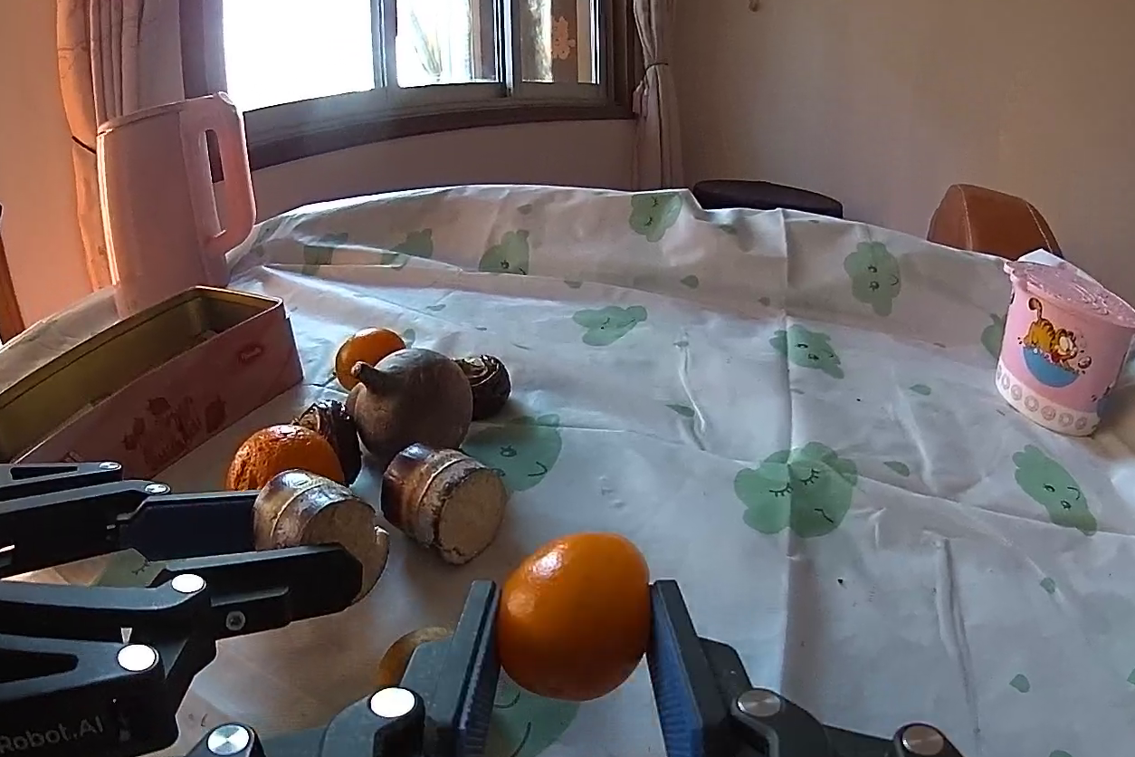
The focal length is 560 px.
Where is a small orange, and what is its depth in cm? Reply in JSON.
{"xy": [575, 619], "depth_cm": 10.2}
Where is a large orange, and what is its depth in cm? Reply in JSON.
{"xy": [279, 447], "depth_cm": 16.7}
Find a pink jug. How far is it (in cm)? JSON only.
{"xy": [173, 211], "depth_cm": 39.8}
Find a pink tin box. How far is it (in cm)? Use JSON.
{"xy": [138, 395], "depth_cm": 20.5}
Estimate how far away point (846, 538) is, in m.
0.181
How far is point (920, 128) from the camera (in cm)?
161.1
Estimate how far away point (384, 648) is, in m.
0.151
